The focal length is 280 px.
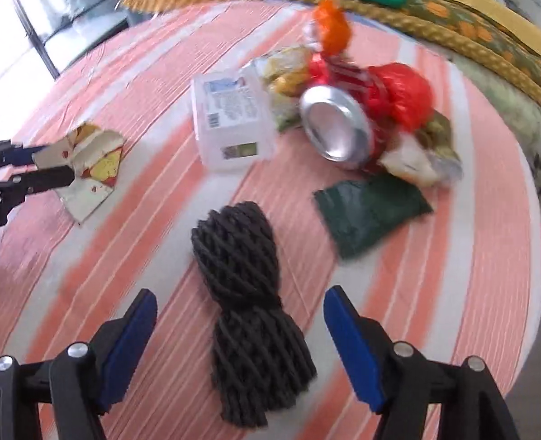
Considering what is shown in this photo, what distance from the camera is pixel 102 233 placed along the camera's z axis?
0.607 feet

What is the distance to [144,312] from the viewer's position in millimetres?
97

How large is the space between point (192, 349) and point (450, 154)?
0.23m

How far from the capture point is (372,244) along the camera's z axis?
18.4 centimetres

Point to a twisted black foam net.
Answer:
[243, 289]

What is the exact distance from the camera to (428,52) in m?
0.32

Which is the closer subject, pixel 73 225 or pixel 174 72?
pixel 73 225

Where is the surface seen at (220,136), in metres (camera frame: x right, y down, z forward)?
(-0.034, -0.060, 0.189)

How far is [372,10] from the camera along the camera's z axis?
0.37m

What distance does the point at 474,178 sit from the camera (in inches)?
8.52

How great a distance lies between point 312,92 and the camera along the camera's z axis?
18.4 centimetres

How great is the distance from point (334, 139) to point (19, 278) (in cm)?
28.3

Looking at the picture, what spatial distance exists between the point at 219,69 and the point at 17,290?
0.995 ft

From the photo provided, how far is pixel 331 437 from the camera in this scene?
12.7 centimetres

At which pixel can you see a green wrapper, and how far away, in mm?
(370, 212), 180 mm

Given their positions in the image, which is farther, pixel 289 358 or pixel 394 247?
pixel 394 247

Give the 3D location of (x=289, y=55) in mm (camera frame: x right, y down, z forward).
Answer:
(20, -144, 213)

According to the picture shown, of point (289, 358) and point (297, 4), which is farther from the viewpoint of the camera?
point (297, 4)

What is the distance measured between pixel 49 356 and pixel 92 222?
11.3 cm
